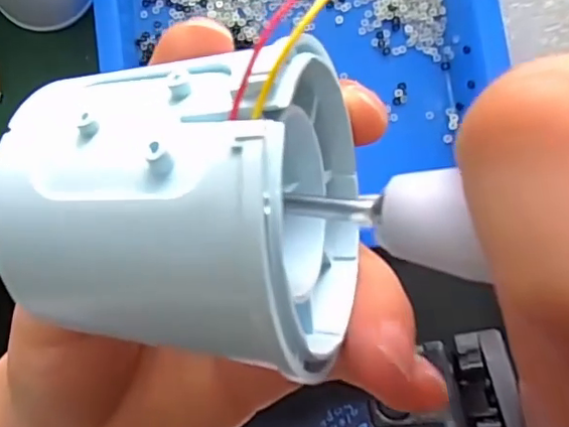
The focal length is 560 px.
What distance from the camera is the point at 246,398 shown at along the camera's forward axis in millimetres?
156

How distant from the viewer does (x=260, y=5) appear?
264 millimetres

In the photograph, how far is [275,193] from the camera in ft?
0.245

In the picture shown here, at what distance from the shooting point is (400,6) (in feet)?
0.897
